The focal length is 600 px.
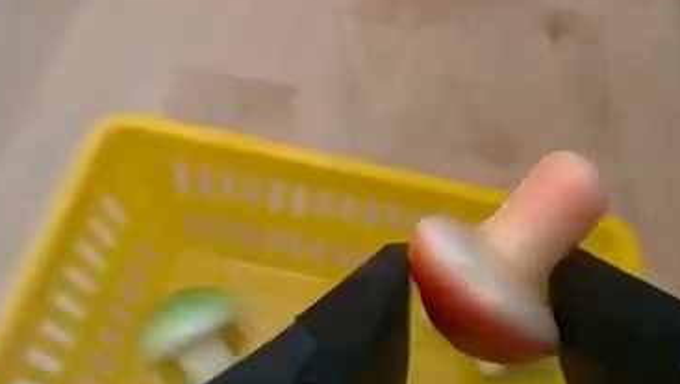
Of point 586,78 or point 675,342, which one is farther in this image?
point 586,78

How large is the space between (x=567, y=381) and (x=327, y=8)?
0.219m

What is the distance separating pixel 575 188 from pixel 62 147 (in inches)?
7.58

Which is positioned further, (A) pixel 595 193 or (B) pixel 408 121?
(B) pixel 408 121

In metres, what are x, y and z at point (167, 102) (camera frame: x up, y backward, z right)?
(0.035, -0.243, -0.066)

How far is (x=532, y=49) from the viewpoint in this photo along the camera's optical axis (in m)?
0.274

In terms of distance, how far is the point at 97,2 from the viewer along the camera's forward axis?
266 mm

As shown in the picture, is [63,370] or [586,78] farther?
[586,78]

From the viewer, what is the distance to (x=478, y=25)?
0.917ft

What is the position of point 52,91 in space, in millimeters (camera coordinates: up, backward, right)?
(38, -242, -107)

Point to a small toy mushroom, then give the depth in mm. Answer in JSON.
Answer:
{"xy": [495, 260], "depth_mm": 94}

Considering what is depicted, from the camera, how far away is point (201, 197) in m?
0.187

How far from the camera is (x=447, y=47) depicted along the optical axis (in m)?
0.270

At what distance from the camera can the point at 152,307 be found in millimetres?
197

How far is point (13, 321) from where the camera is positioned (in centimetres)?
14.3

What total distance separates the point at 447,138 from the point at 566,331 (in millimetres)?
160

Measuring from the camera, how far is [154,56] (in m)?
0.254

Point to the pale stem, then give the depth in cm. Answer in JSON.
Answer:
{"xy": [547, 201], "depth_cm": 9.7}

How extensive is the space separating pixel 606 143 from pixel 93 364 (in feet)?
0.688
